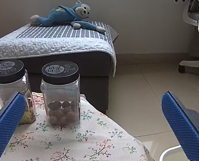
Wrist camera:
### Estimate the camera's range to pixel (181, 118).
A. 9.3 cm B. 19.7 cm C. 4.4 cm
A.

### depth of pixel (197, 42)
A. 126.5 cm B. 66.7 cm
A.

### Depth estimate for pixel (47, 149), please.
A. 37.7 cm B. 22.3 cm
A.

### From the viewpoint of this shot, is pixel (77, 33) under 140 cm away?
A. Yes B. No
A.

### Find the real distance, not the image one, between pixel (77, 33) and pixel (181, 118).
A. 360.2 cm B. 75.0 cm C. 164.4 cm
B.

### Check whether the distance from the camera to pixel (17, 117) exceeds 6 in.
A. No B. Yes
A.

